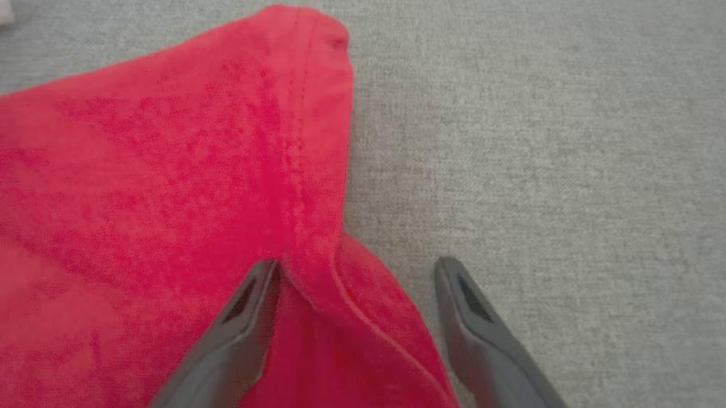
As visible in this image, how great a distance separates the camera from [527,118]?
0.129m

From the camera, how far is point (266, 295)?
9.1cm

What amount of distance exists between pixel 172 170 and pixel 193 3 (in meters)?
0.077

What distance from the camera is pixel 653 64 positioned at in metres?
0.145

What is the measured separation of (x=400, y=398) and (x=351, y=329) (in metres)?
0.020

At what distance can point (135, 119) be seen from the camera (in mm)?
124

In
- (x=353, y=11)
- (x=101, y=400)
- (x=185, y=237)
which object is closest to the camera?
(x=101, y=400)

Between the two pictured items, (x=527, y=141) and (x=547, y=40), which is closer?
(x=527, y=141)

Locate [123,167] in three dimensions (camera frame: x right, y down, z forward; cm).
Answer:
(-7.0, -1.0, 11.6)

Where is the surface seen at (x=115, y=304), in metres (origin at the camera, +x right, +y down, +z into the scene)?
(-0.064, 0.025, 0.097)

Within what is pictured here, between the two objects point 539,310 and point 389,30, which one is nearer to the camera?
point 539,310

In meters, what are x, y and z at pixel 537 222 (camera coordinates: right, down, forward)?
(0.050, 0.005, 0.109)

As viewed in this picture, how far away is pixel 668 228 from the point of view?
109 millimetres

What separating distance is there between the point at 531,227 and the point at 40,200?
139 millimetres

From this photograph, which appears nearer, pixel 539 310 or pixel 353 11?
pixel 539 310

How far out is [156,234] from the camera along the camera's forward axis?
107mm

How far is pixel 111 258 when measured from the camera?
10.3cm

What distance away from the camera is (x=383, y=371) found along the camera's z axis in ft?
0.287

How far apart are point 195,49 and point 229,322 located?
92 mm

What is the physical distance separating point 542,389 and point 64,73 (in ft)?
0.556

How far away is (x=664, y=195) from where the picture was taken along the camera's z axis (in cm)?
11.5

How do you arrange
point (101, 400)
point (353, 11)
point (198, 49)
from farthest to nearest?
point (353, 11) > point (198, 49) > point (101, 400)

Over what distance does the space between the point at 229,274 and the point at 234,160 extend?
35 millimetres
